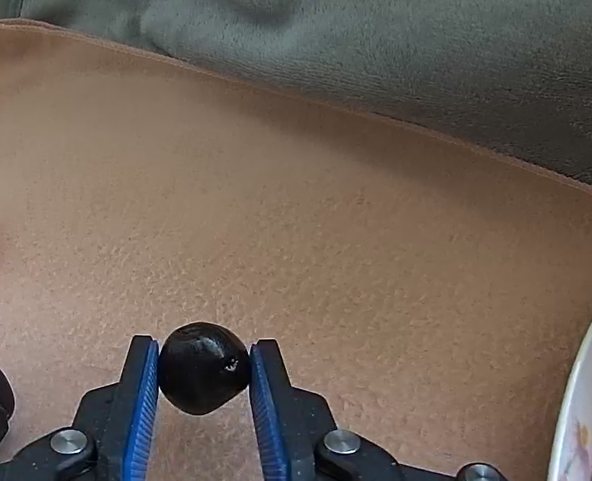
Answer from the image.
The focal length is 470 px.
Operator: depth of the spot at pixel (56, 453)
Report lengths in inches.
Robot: 2.6
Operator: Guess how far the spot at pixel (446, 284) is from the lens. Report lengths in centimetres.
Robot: 16.7
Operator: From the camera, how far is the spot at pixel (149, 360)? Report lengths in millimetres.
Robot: 105
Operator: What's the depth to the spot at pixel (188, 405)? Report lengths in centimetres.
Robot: 11.5
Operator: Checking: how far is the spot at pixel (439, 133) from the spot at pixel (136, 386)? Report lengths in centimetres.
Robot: 16.0
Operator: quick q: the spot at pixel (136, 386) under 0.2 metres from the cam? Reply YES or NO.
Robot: YES.
